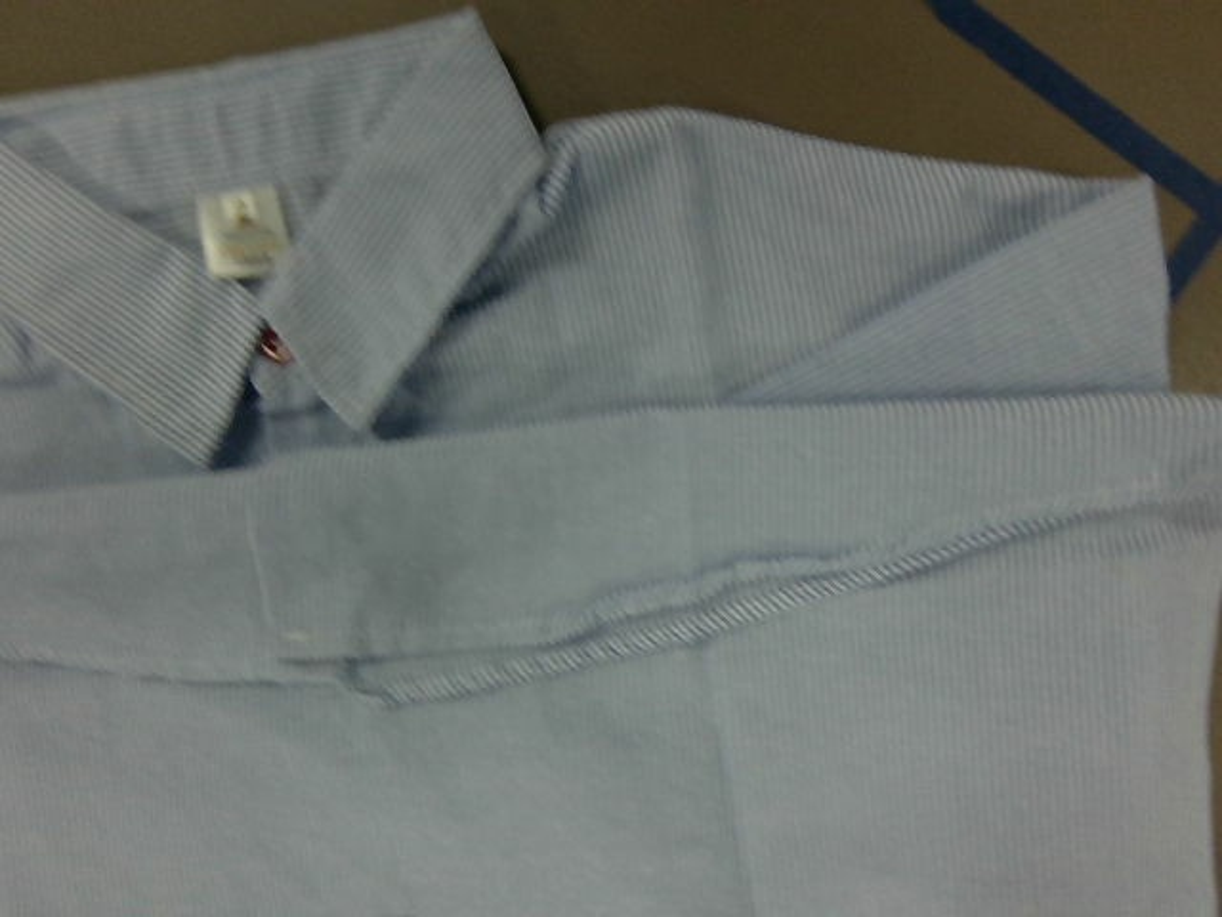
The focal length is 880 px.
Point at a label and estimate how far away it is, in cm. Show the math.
Position in the image: (243, 230)
Opposite edges: (236, 189), (251, 278)
Apparent size = sqrt((251 - 236)**2 + (278 - 189)**2) = 90 px
True size ~ 2.7 cm
Distance from the camera = focal length * true size / apparent size = 880 * 2.7 / 90 = 26.4 cm
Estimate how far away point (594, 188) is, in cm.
26.8
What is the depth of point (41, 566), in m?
0.288
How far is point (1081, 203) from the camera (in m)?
0.263
